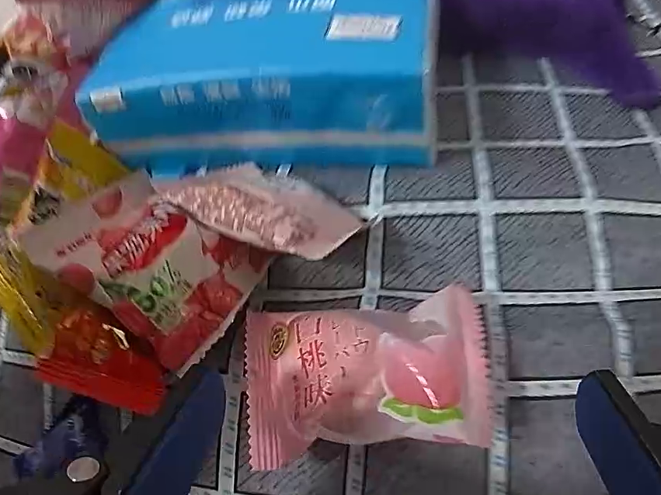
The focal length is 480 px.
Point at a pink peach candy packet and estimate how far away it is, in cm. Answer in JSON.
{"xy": [367, 381], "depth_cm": 12.5}
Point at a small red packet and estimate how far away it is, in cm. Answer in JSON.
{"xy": [103, 358], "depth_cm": 12.9}
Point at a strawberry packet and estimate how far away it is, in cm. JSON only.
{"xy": [156, 274], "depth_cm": 13.3}
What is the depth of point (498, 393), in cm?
14.0
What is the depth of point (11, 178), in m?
0.16
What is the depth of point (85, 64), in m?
0.18
